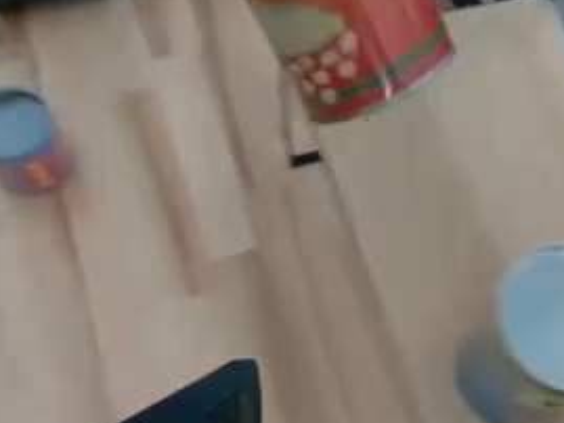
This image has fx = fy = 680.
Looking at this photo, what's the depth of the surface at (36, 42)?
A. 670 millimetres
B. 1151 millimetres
A.
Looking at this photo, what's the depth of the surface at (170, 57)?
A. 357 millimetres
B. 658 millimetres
B.
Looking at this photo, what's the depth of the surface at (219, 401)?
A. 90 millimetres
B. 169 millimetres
A.
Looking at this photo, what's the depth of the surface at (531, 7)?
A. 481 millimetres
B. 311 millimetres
A.
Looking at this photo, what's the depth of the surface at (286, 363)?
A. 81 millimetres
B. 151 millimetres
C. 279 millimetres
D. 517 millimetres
D.
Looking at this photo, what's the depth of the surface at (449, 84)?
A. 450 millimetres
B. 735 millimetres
A.
